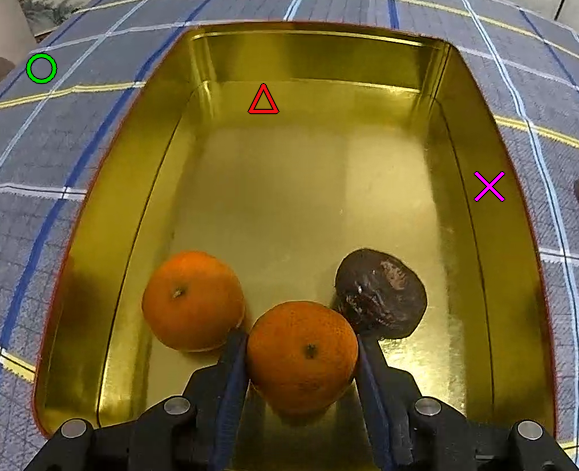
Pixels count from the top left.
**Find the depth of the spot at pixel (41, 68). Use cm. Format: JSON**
{"estimate_cm": 29.0}

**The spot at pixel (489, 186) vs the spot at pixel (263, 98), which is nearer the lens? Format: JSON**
{"estimate": "spot at pixel (489, 186)"}

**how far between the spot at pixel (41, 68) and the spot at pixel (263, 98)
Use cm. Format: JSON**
{"estimate_cm": 28.9}

